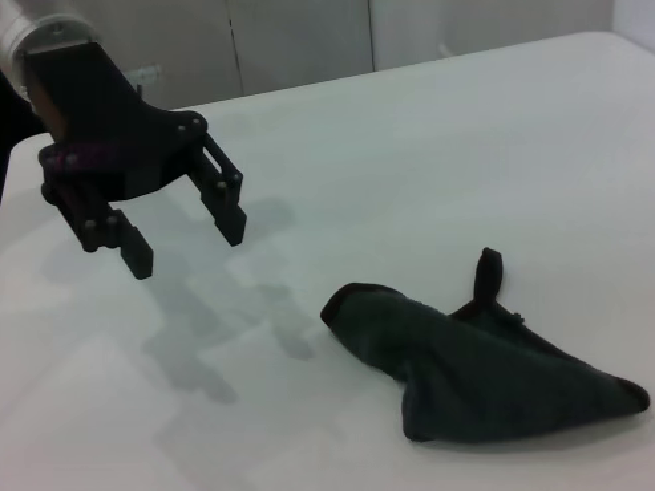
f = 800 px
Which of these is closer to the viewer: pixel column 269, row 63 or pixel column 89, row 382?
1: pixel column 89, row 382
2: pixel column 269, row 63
1
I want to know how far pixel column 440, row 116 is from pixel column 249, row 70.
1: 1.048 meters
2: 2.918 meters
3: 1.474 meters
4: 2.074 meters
1
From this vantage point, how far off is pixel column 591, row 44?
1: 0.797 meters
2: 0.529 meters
1
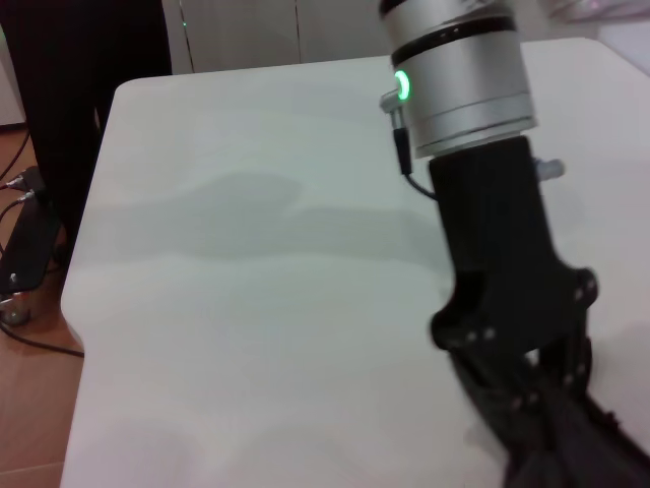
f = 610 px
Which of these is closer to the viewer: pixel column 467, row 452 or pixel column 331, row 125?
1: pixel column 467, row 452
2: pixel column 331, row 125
1
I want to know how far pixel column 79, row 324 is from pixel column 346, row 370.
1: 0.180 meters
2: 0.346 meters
1
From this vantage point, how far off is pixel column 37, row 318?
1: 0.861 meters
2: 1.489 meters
2
